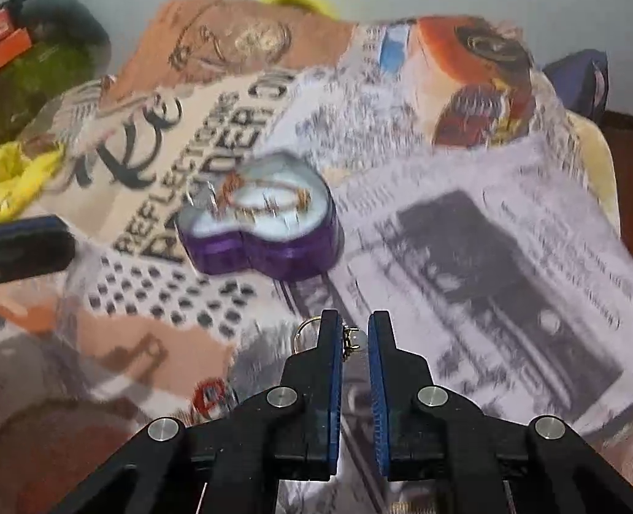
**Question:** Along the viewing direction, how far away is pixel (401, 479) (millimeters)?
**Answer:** 70

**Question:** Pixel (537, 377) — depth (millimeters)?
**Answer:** 149

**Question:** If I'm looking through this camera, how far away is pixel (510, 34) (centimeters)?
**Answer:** 55.6

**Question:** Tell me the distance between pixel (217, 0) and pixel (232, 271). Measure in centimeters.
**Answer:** 63.8

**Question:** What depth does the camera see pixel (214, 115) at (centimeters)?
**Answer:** 35.4

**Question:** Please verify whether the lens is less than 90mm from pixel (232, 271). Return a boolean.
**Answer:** False

